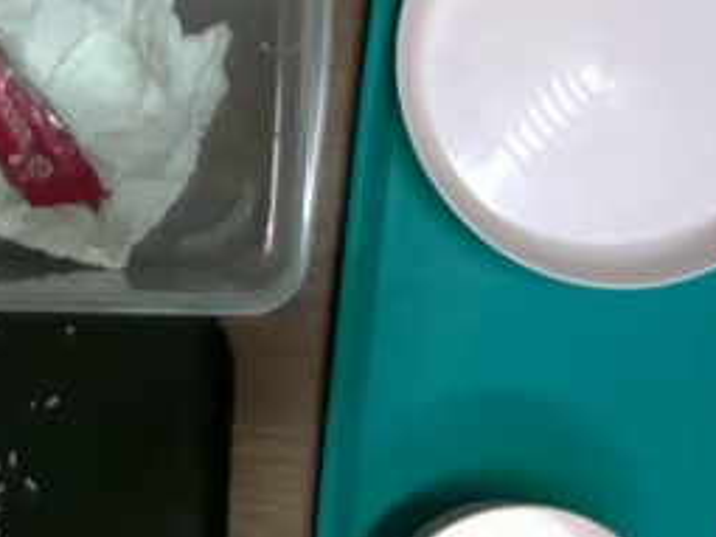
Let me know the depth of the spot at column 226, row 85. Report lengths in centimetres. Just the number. 37.2
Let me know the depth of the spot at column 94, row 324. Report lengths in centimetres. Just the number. 38.2
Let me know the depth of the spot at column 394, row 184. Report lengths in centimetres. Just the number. 39.2
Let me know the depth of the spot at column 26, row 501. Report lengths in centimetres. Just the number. 38.2
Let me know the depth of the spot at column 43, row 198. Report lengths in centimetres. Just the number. 32.8
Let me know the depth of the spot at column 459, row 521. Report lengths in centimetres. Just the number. 36.0
